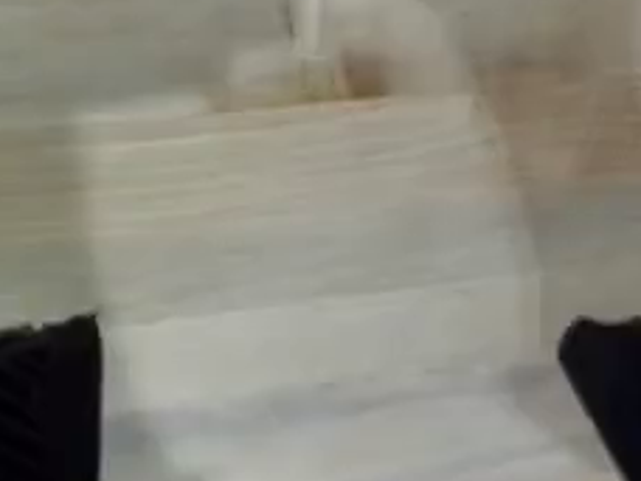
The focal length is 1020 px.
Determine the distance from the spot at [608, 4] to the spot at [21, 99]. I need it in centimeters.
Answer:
Approx. 24.7 centimeters.
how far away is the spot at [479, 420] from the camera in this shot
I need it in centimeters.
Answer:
Approx. 54.1 centimeters.
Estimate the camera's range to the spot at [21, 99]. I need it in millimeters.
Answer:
Approx. 360 millimeters.
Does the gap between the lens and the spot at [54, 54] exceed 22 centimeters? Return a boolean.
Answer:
True
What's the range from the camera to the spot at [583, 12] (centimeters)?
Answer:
Approx. 45.4 centimeters.
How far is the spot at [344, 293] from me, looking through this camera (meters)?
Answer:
Approx. 0.467 meters.
